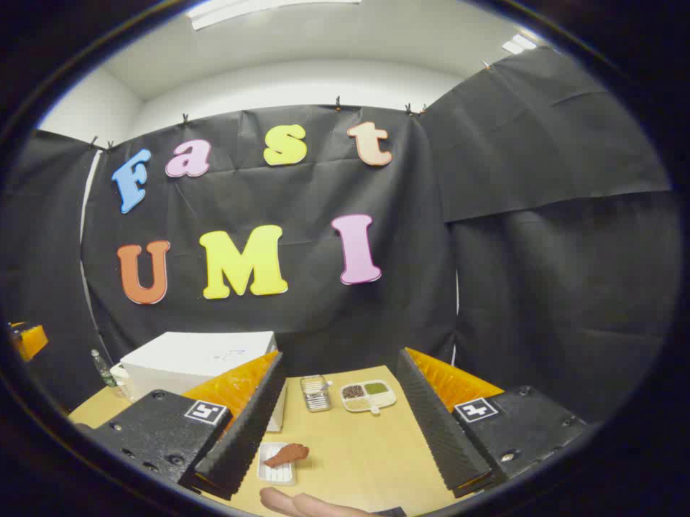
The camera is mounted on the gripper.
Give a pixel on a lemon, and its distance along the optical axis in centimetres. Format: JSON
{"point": null, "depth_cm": null}
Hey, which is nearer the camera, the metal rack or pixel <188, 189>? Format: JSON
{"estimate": "metal rack"}
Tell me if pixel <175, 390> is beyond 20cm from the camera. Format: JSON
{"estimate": true}
